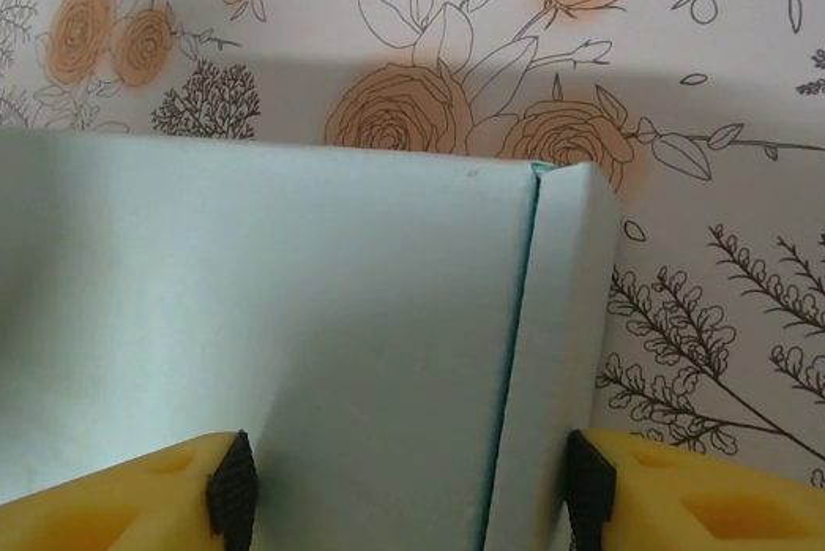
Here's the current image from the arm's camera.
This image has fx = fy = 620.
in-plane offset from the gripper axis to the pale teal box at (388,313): left by 4mm / up by 21mm
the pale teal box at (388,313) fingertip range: 23mm
